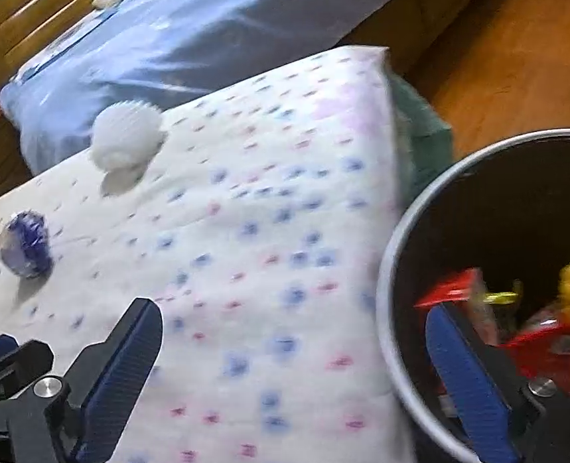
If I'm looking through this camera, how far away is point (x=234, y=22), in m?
0.652 m
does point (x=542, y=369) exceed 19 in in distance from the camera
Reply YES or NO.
NO
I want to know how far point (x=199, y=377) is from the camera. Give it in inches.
7.5 in
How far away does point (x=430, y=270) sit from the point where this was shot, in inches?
9.1 in
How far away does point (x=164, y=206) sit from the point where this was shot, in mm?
304 mm
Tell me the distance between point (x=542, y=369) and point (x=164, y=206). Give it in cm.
28.3 cm
